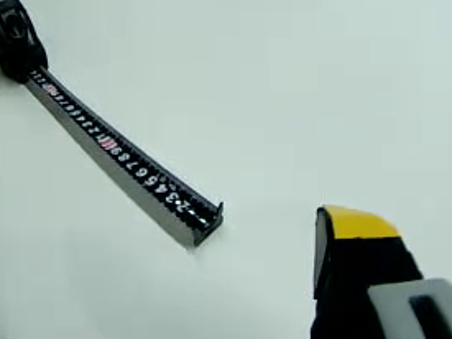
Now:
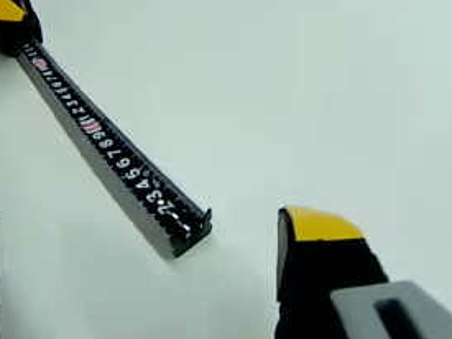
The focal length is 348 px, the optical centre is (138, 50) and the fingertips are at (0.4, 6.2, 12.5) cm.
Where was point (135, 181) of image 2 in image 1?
[154, 187]
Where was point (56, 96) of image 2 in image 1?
[71, 118]
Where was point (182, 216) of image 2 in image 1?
[198, 212]
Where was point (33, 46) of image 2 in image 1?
[41, 73]
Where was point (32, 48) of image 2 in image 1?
[39, 75]
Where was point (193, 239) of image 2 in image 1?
[208, 229]
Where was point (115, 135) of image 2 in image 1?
[131, 149]
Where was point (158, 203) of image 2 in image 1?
[176, 203]
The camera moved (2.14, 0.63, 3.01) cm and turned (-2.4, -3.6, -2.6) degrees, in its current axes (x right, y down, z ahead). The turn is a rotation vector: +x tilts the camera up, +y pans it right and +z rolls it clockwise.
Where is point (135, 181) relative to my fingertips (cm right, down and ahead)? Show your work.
Same point in image 1: (154, 187)
Lens distortion: small
With the camera's turn undone = (154, 187) rotated by (2.4, 3.6, 2.6) degrees = (170, 172)
Shift in x = 170 - 135 = 35 px
Pixels from centre = 170 - 138 = 32 px
Depth = (focal length × move right - pixels from centre × move ahead) / shift = (348 × 2.14 - 32 × 3.01) / 35 = (744.72 - 96.32) / 35 = 648.4 / 35 = 18.5 cm
Right of the camera ≈ -0.2 cm
Down from the camera ≈ 7.4 cm
From the fingertips = (right, down, depth) - fingertips = (-0.2, 7.4, 18.5) - (0.4, 6.2, 12.5) = (-0.6, 1.2, 6.0) cm
Is that point where the fingertips would close? no
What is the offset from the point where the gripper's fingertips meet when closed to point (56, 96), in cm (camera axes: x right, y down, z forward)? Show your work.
Same point in image 1: (71, 118)
Lens distortion: small
With the camera's turn undone = (71, 118) rotated by (2.4, 3.6, 2.6) degrees = (91, 100)
Shift in x = 91 - 56 = 35 px
Pixels from centre = 91 - 138 = -47 px
Depth = (focal length × move right - pixels from centre × move ahead) / shift = (348 × 2.14 - (-47) × 3.01) / 35 = (744.72 - (-141.47)) / 35 = 886.19 / 35 = 25.3 cm
Right of the camera = (x - centre x) × depth / focal length = (56 - 138) × 25.3 / 348 = -6.0 cm
Down from the camera = (y - centre y) × depth / focal length = (96 - 50) × 25.3 / 348 = 3.3 cm
From the fingertips = (right, down, depth) - fingertips = (-6.0, 3.3, 25.3) - (0.4, 6.2, 12.5) = (-6.4, -2.9, 12.8) cm
Is that point where the fingertips would close? no
